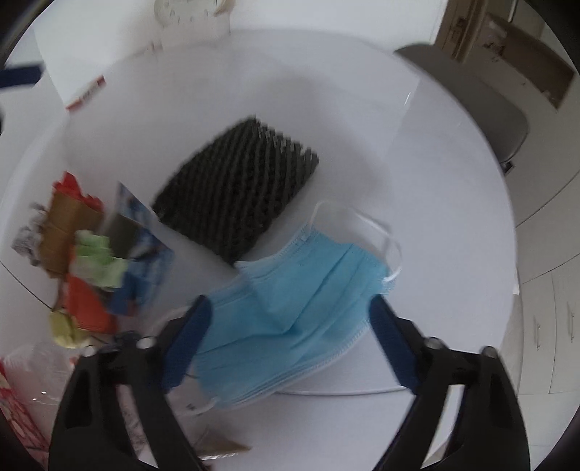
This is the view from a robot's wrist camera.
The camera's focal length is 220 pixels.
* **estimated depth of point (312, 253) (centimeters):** 17
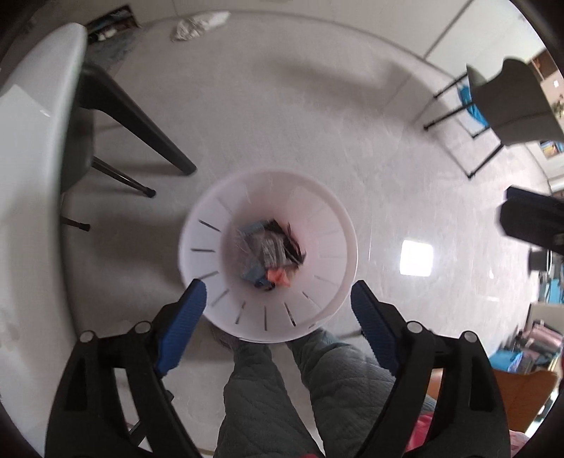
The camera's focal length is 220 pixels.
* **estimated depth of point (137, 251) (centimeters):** 77
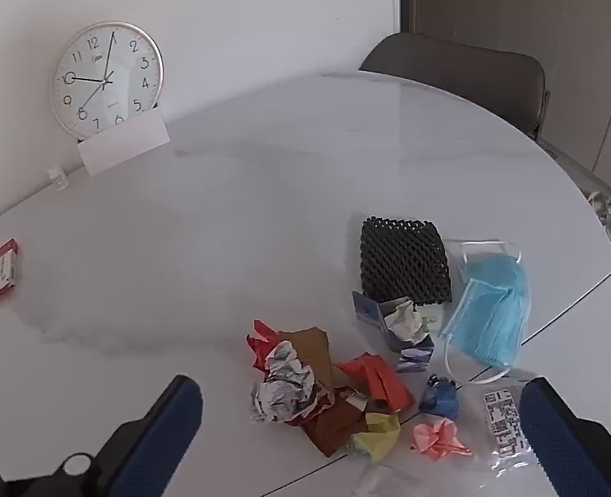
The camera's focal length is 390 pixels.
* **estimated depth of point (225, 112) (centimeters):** 82
